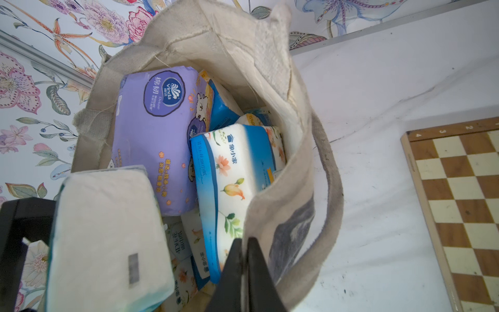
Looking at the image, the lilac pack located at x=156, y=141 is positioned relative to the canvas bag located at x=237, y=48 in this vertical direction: down.
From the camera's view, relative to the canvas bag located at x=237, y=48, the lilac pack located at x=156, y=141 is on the left.
